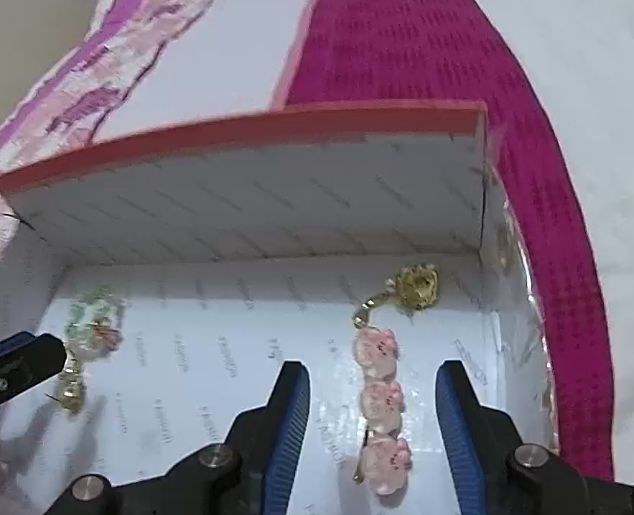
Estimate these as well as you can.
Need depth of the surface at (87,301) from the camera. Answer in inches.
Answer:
9.5 inches.
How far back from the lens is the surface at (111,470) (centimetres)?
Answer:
16.8 centimetres.
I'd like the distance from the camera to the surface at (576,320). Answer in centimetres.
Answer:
14.8 centimetres.
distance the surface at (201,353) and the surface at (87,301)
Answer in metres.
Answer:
0.099 metres.
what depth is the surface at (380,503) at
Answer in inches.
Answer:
5.3 inches.
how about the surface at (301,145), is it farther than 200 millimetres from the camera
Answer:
Nope.
